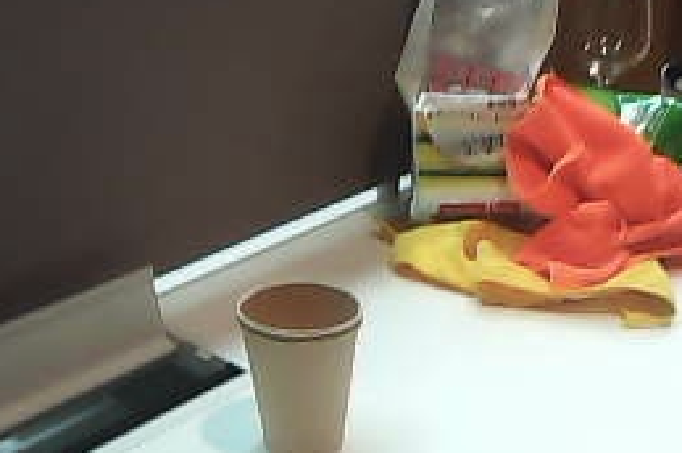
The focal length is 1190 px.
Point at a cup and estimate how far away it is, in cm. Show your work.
Pixel: (301, 372)
Opposite edges: (248, 372), (354, 372)
Span in the image = 354 - 248 = 106 px
Physical span ~ 6.5 cm
Distance from the camera = focal length * physical span / span in the image = 1190 * 6.5 / 106 = 73.0 cm
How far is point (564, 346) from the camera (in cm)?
90.7
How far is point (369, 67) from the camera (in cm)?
103.9
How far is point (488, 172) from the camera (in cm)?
101.7
